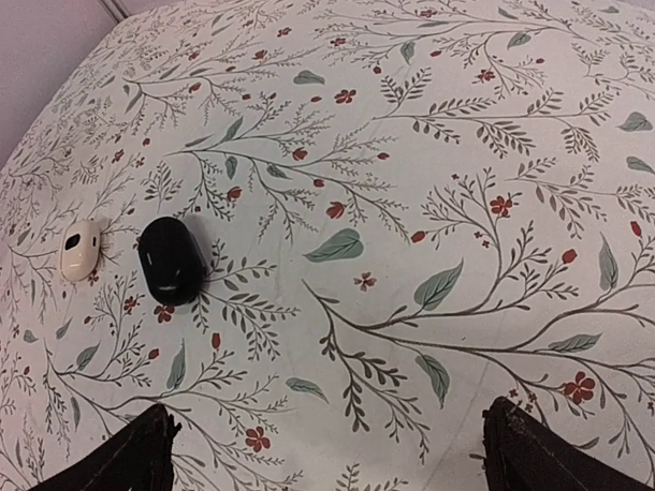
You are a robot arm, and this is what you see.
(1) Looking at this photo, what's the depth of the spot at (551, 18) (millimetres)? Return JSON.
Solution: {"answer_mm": 243}
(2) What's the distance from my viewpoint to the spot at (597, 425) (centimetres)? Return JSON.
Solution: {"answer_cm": 12.6}
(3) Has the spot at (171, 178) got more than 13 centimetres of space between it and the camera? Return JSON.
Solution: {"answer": true}
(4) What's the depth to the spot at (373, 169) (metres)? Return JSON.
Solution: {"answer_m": 0.223}
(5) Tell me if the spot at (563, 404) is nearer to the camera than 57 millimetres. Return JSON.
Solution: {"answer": false}
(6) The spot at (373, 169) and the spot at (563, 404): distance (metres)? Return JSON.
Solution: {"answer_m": 0.171}
